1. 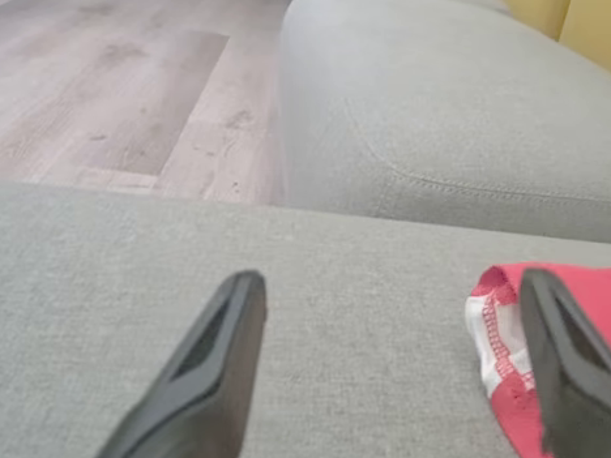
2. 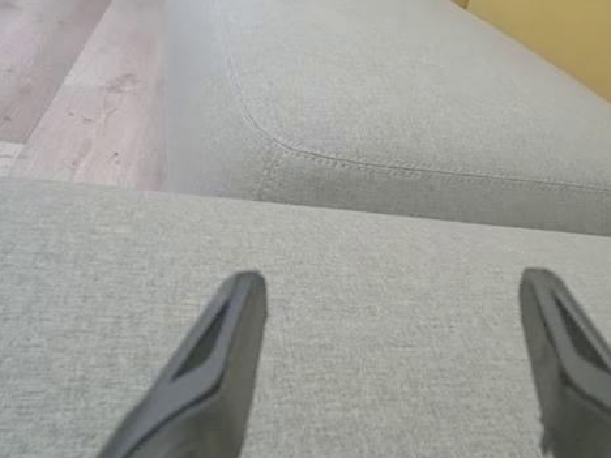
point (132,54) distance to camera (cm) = 163.9
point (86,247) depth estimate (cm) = 26.8
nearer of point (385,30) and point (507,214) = point (507,214)
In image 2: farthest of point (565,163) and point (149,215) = point (565,163)
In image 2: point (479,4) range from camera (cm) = 146.9
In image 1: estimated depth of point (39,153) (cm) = 125.8
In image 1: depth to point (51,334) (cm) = 25.5
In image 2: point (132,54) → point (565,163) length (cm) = 130.0
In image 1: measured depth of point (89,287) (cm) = 28.6
